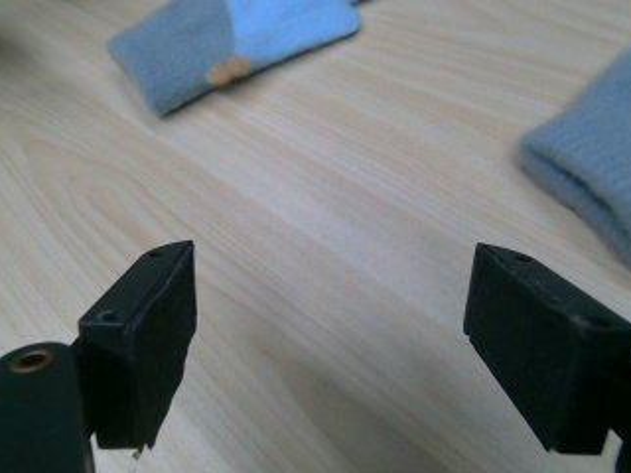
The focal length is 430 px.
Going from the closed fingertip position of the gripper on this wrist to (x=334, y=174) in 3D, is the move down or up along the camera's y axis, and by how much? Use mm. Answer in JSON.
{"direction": "up", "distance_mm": 30}

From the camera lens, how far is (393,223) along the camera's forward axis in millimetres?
149

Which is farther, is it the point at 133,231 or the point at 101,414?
the point at 133,231

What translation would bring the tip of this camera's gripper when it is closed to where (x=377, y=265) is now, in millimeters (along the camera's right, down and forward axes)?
(18, 3, 29)

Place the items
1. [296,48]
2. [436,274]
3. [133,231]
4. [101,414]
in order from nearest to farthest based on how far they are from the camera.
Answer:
[101,414] → [436,274] → [133,231] → [296,48]

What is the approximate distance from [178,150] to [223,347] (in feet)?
0.290

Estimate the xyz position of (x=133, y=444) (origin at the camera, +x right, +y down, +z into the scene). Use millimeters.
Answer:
(-29, 33, 65)

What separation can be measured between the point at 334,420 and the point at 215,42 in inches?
6.47

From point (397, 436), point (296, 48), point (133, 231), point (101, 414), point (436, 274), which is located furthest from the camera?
point (296, 48)

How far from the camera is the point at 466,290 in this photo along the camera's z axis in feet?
0.442

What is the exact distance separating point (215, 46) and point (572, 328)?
0.585 feet

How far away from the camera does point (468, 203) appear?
150 mm

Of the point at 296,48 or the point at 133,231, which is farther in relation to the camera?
the point at 296,48

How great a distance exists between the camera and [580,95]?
159 millimetres

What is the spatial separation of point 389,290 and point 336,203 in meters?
0.038

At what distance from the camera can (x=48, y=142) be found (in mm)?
189

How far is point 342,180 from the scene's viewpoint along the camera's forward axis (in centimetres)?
16.0

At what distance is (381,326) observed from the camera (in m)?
0.132

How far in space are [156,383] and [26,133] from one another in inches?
7.13

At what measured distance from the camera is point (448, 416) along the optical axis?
4.63 inches

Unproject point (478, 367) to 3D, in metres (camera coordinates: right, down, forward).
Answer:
(0.046, 0.037, 0.123)

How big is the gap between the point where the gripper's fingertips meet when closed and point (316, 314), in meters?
0.029

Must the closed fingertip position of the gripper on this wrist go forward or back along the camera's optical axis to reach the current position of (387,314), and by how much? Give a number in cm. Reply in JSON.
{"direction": "forward", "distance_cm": 2.1}

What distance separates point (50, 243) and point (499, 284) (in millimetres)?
159

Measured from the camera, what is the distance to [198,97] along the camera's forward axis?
192mm

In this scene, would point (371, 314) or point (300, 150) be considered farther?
point (300, 150)

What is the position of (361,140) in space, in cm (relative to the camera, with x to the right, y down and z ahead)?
(1.8, -3.7, 16.9)
